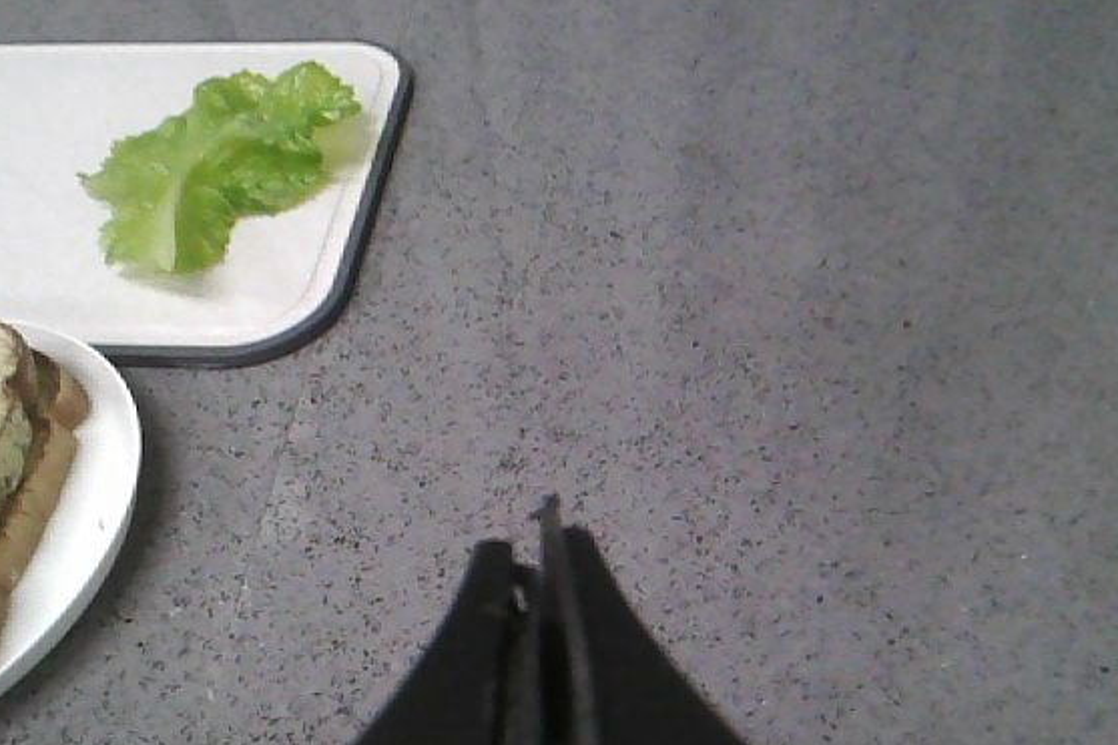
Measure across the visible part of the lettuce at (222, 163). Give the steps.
Actual size ≈ 13.6 cm
Edges: (103, 246), (341, 82)
Size in pixels = √((341 - 103)² + (246 - 82)²) = 289 px
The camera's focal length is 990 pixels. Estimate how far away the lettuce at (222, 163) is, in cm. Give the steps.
Depth = focal length × actual size / size in pixels = 990 × 13.6 / 289 = 46.6 cm
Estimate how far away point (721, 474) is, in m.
0.35
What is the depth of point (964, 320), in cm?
39.2
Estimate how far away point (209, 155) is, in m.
0.46
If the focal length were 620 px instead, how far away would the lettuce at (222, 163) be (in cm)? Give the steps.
Depth = focal length × actual size / size in pixels = 620 × 13.6 / 289 = 29.2 cm
